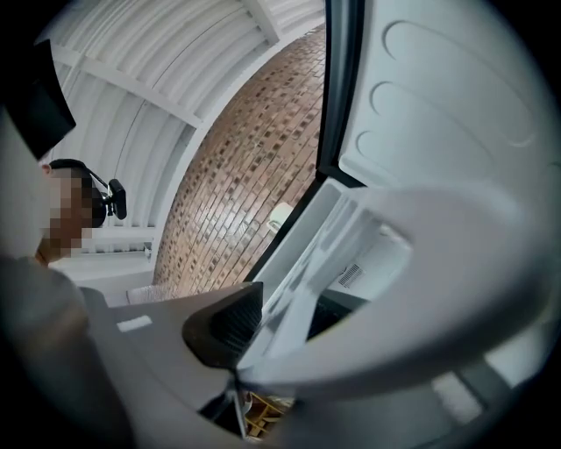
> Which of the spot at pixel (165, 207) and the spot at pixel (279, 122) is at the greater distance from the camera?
spot at pixel (165, 207)
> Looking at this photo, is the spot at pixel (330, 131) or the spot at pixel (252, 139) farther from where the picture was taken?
spot at pixel (252, 139)
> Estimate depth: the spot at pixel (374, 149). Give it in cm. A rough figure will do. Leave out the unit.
13
